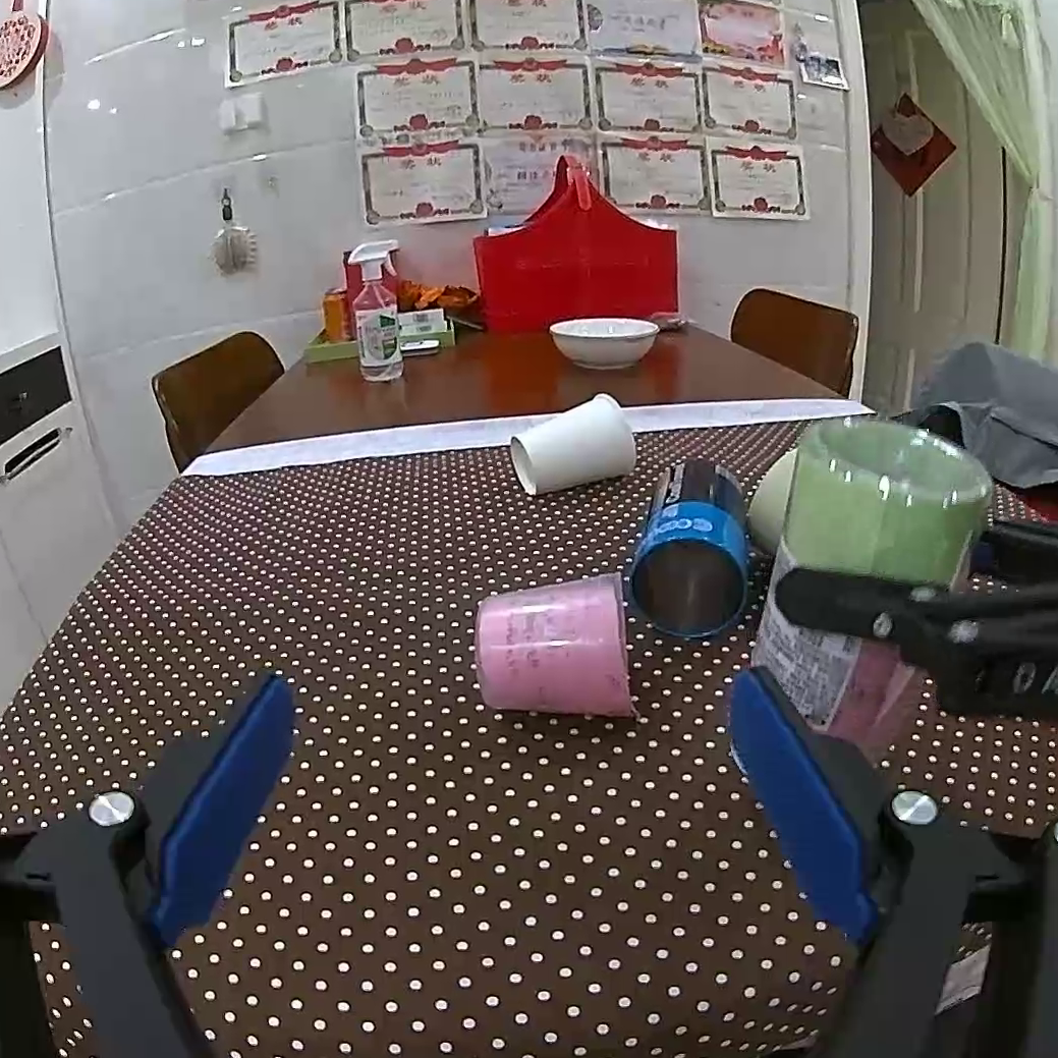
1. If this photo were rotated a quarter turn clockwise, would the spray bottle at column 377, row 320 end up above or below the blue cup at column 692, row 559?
Above.
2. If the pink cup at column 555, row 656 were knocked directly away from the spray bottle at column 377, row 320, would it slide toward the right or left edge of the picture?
Right.
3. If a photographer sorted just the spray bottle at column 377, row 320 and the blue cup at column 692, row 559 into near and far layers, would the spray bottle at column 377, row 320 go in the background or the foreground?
The background.
